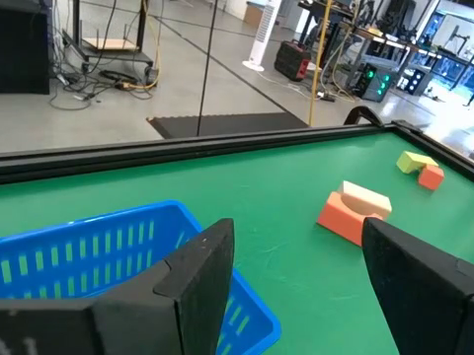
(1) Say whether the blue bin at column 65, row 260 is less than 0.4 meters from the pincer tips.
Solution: Yes.
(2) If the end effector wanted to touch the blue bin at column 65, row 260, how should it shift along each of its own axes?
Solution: Left: 0.128 meters, down: 0.052 meters, forward: 0.061 meters.
